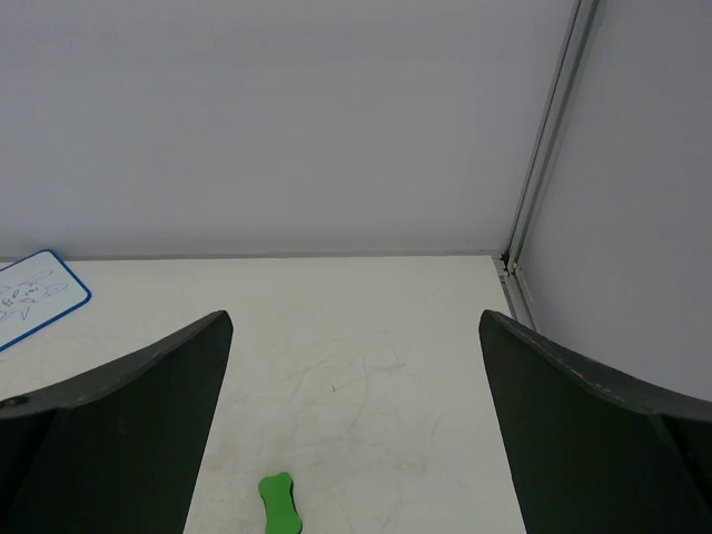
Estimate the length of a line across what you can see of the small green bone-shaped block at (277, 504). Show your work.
Real span: about 3.3 cm
Edges: (264, 507), (293, 502)
Span in the image = sqrt((293 - 264)^2 + (507 - 502)^2) = 29 px
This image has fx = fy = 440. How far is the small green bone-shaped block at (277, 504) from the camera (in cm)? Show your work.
Distance = focal length * real span / span in the image = 440 * 3.3 / 29 = 50.1 cm
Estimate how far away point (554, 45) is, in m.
0.579
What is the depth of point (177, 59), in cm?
60.8
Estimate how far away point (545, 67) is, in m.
0.597
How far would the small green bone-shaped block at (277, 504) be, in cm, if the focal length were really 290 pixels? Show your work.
Distance = focal length * real span / span in the image = 290 * 3.3 / 29 = 33.0 cm
